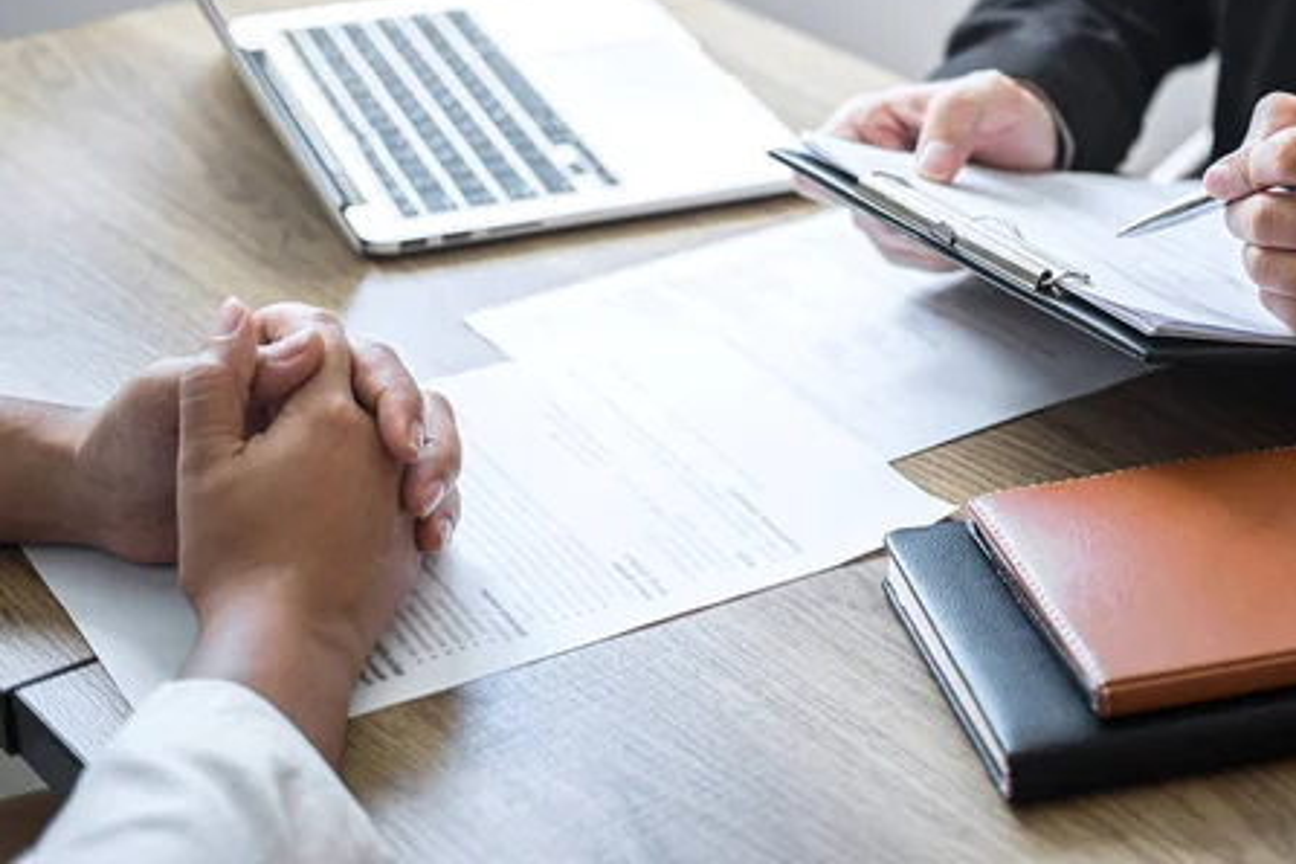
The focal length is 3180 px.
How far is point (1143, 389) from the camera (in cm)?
114.3
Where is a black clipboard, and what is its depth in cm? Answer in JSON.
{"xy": [1013, 265], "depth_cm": 108.0}
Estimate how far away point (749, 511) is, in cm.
105.3
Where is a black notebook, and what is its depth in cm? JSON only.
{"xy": [1181, 737], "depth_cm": 92.5}
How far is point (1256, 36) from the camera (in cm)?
140.6
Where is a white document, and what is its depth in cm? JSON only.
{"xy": [569, 529], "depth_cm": 103.9}
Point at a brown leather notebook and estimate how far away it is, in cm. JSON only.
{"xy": [1274, 572], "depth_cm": 96.8}
